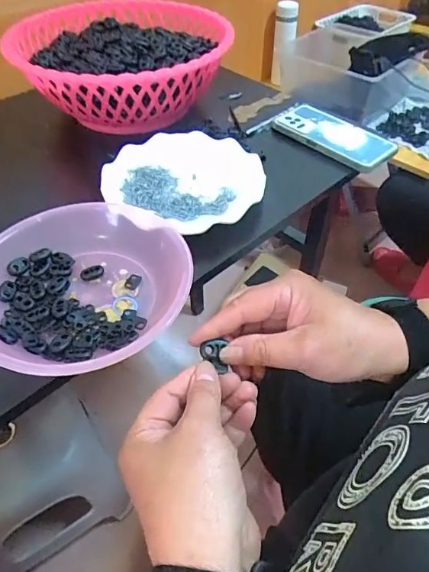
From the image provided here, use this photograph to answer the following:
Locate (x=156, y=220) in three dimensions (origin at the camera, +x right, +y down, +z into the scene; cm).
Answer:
(-6.0, -6.7, 43.5)

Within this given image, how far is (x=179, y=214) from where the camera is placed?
46.2cm

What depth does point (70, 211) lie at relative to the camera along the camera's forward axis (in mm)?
429

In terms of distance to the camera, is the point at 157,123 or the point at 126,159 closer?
the point at 126,159

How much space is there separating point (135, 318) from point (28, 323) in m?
0.091

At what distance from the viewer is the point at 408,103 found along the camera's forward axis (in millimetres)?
1085

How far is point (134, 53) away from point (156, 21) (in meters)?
0.201

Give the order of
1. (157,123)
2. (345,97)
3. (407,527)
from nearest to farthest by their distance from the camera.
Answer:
(407,527)
(157,123)
(345,97)

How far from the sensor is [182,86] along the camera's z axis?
52.8 centimetres

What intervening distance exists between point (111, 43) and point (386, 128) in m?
0.752

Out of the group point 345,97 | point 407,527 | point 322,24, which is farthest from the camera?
point 322,24

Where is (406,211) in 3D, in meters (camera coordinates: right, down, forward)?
(0.481, -0.186, 1.049)

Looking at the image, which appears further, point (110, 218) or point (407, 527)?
point (110, 218)

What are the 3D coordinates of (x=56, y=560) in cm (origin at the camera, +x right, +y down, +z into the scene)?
(-30.9, 53.7, 85.8)

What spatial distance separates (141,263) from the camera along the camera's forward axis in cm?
42.6

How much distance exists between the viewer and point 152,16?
2.170ft

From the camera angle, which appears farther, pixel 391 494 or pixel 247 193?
pixel 247 193

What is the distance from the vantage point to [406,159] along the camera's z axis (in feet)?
3.164

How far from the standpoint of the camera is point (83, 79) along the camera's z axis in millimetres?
480

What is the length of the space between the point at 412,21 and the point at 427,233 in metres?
0.746

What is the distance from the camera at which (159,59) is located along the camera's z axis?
0.517 metres

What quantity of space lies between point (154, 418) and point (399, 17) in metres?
1.535

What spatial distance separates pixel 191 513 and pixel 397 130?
1059mm
